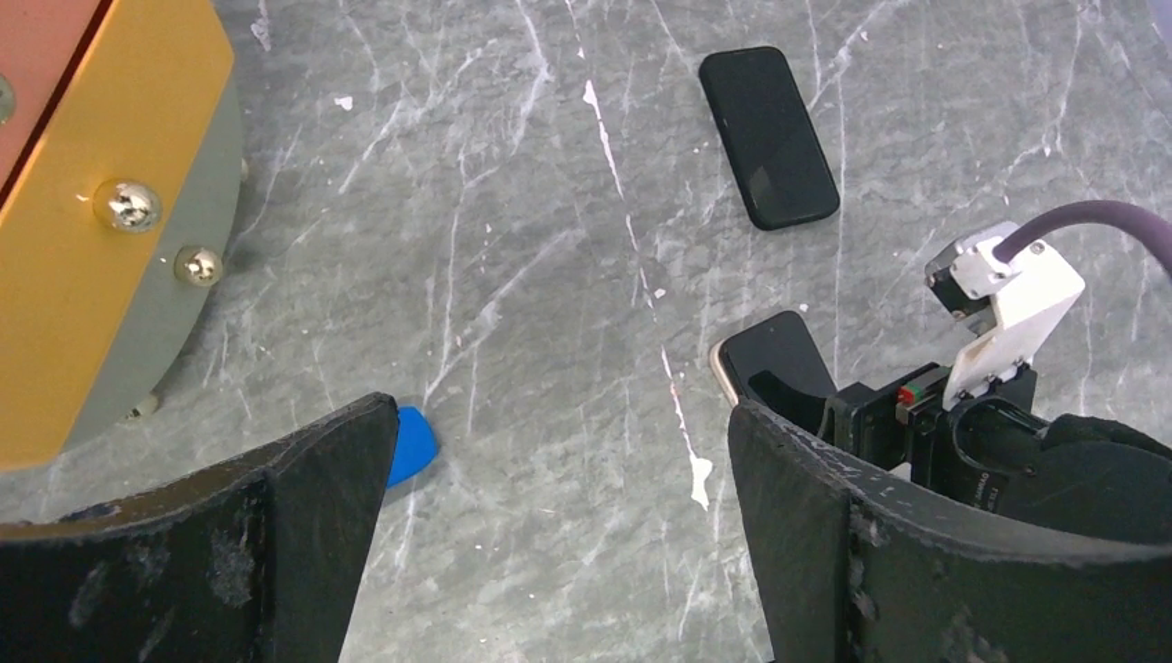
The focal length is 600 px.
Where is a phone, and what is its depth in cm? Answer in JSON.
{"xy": [782, 176], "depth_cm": 46.0}
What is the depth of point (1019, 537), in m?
0.064
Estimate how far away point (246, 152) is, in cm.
39.7
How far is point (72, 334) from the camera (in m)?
0.243
